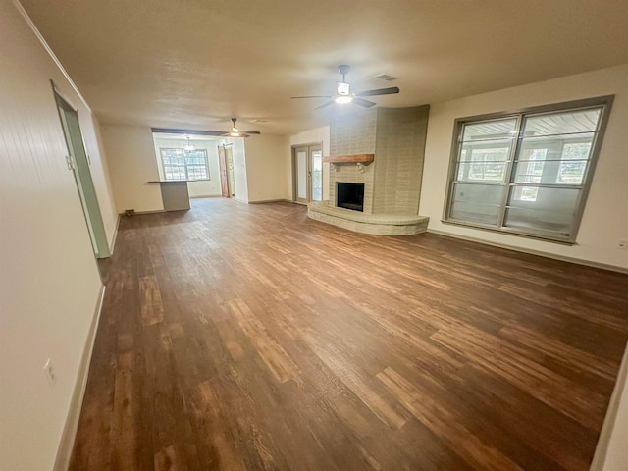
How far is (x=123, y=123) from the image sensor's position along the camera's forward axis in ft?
21.6

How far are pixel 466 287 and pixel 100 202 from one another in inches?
220

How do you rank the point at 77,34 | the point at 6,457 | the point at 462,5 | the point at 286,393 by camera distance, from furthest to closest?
the point at 77,34 → the point at 462,5 → the point at 286,393 → the point at 6,457

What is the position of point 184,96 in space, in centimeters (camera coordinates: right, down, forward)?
(-219, -236, 430)

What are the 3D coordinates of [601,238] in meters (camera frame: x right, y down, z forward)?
(3.97, 0.05, 3.49)

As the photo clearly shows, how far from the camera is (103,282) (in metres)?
3.14

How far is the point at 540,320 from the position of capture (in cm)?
239

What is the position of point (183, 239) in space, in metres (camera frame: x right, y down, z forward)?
(-2.54, 0.09, 4.90)

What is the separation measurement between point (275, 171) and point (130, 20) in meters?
7.63

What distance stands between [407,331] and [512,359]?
0.75 metres

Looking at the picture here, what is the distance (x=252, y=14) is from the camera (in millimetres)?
2029

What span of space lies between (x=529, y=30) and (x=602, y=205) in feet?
8.86

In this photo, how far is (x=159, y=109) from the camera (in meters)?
5.14

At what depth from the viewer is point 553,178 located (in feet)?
12.8

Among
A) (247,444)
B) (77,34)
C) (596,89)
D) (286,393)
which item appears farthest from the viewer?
(596,89)

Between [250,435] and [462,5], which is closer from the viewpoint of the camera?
[250,435]

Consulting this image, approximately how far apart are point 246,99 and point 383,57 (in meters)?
2.70

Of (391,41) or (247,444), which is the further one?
(391,41)

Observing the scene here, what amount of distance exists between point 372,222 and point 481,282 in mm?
2407

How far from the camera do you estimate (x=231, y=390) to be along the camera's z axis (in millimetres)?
1644

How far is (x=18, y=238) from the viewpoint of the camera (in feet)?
3.88

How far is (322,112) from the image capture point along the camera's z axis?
5691 mm

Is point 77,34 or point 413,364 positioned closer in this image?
point 413,364
